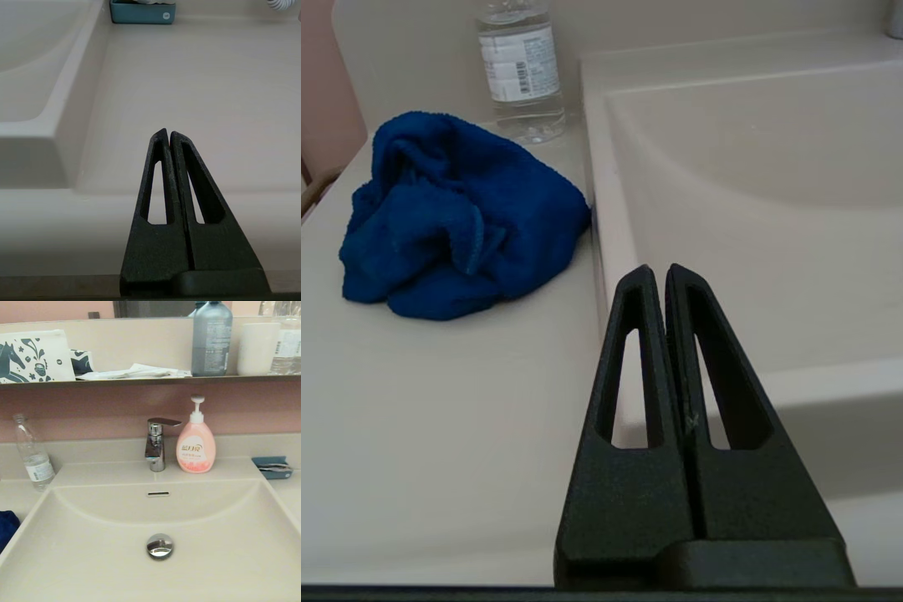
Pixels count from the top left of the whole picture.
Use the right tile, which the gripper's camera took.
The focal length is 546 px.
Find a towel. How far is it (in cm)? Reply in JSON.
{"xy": [456, 218], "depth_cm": 26.7}
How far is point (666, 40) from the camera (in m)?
0.536
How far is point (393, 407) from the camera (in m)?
0.261
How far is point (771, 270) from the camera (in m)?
0.417
